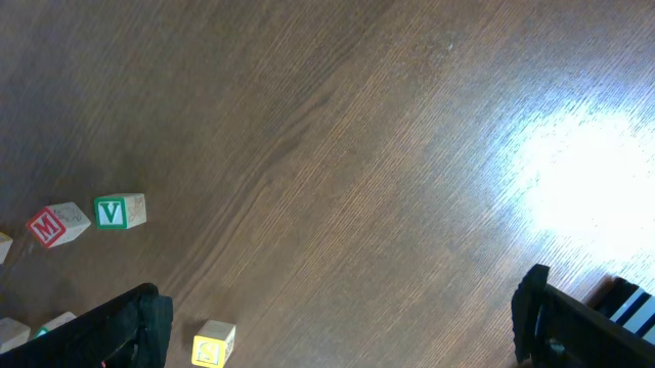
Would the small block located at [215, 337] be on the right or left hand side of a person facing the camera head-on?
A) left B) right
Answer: B) right
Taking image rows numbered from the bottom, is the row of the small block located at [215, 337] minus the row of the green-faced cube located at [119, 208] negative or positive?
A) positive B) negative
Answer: B) negative
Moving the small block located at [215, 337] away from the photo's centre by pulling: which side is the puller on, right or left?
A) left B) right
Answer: A) left
